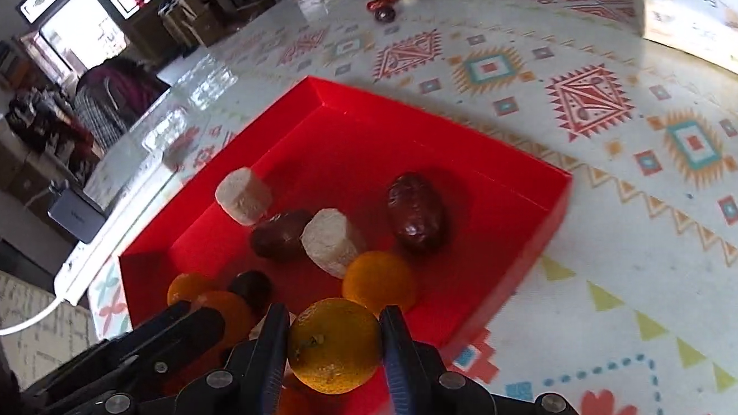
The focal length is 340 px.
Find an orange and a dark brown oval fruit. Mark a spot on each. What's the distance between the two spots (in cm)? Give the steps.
Orange: at (334, 347), depth ≈ 10.1 cm
Dark brown oval fruit: at (418, 216), depth ≈ 16.6 cm
Offset across the image ≈ 6.0 cm
Depth offset = 16.6 - 10.1 = 6.5 cm
Total distance = sqrt(offset across the image^2 + depth offset^2) = sqrt(6.0^2 + 6.5^2) = 8.8 cm
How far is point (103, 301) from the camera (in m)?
0.298
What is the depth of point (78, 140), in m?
2.698
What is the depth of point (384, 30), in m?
0.361
